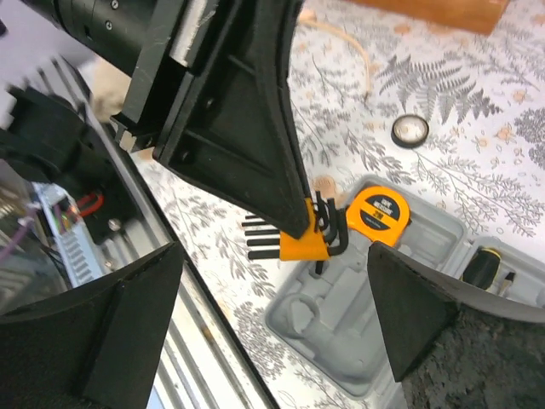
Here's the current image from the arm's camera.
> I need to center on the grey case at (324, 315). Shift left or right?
right
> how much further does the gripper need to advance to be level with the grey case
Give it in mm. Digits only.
48
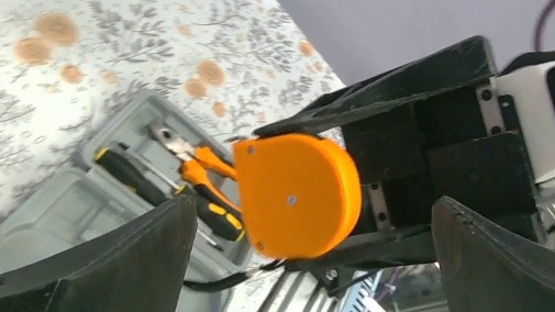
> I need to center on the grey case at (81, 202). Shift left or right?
left
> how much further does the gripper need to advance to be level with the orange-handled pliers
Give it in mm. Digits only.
213
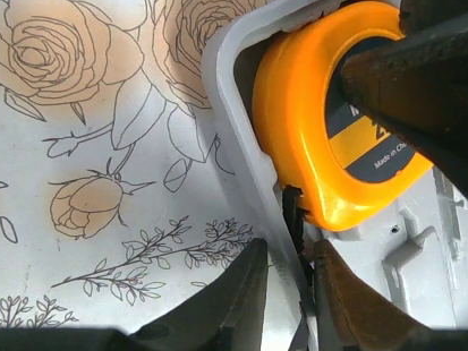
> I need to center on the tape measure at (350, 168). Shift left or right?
right
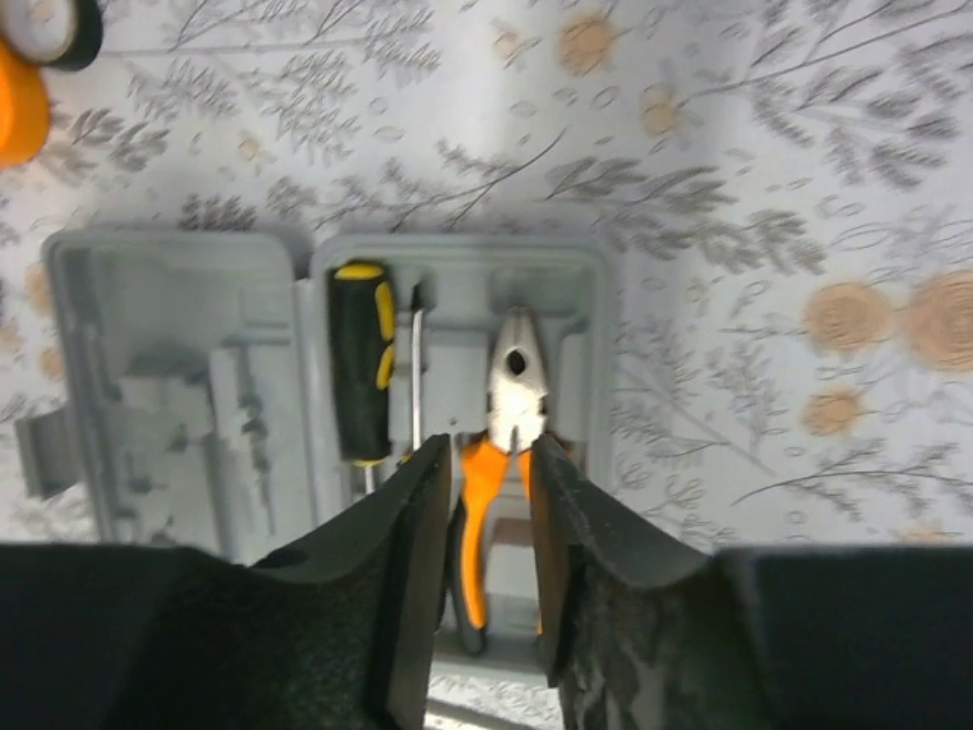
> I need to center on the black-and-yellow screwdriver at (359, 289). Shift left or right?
left
